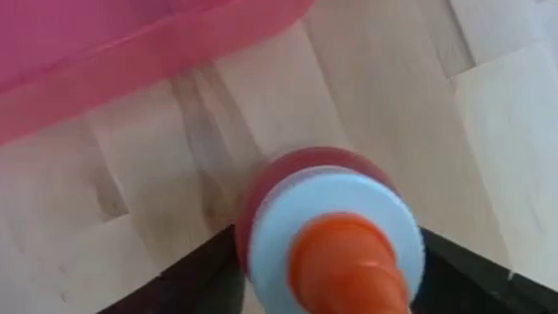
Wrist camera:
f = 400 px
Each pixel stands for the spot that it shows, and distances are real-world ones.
Report the point-to-point distance between pixel (450, 288) and pixel (134, 298).
Answer:
Approx. 5.9 centimeters
camera to pixel (554, 21) distance pls
Answer:
Approx. 15.5 centimeters
Less than 20 centimeters from the camera: is that where pixel (207, 101) is? True or false?
Answer:
True
Estimate how far from the lens pixel (450, 288) is.
Answer:
Approx. 7.7 centimeters
How much farther from the camera is pixel (245, 37) than pixel (134, 298)?
Answer:
Approx. 8.6 centimeters
I want to know how far pixel (286, 144) is from pixel (245, 37).
Answer:
Approx. 4.2 centimeters
